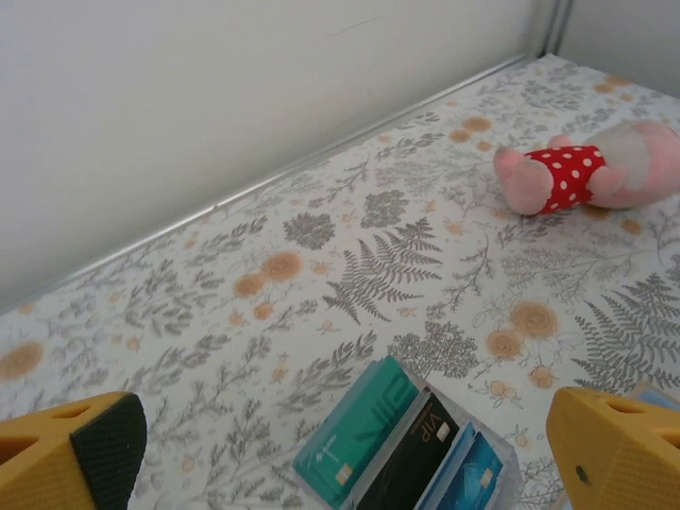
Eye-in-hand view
Prompt: At what distance from the camera does the black card at <409, 457> appear? A rough figure will do. Tell me briefly.
Response: 262 mm or so.

Prompt: At what distance from the camera does the teal credit card at <356, 430> appear? A rough figure will do. Tell me briefly.
Response: 268 mm or so.

Prompt: At what distance from the camera does the blue card at <473, 473> appear? A rough figure will do. Tell me briefly.
Response: 264 mm or so.

Prompt: At what distance from the camera does the surface at <538, 61> appear? A rough figure will do. Tell me briefly.
Response: 711 mm or so.

Prompt: At what distance from the camera does the surface at <139, 62> appear? A rough figure will do. Tell me briefly.
Response: 426 mm or so.

Prompt: At what distance from the camera does the surface at <625, 389> appear? A rough figure will do. Tell me briefly.
Response: 331 mm or so.

Prompt: How far back from the lens is the surface at <619, 447>? A rough figure will do. Tell me briefly.
Response: About 71 mm.

Prompt: Which object has the greater depth, the surface at <292, 434> or the surface at <551, 269>? Tell me briefly.
Response: Looks like the surface at <551, 269>.

